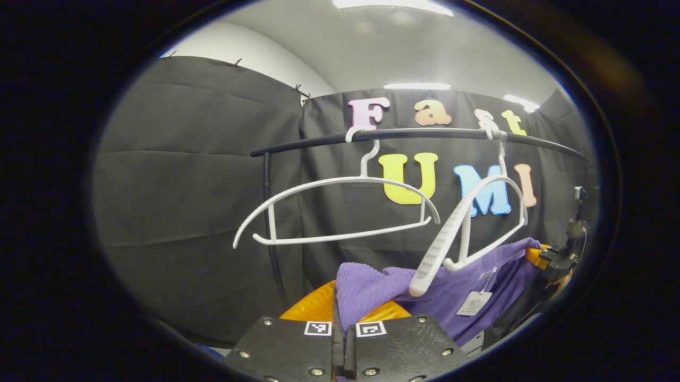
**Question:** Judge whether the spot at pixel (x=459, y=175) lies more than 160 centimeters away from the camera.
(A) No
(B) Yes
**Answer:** (A)

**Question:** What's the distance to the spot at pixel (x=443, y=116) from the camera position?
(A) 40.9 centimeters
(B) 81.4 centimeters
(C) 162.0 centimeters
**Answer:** (B)

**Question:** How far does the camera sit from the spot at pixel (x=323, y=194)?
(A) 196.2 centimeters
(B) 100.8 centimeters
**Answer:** (B)

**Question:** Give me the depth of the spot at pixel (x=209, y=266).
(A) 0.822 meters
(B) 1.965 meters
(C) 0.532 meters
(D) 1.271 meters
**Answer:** (C)

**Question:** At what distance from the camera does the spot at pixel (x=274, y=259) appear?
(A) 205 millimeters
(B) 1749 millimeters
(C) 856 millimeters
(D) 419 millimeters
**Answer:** (D)

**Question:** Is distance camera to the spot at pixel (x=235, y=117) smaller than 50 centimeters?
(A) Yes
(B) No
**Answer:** (B)

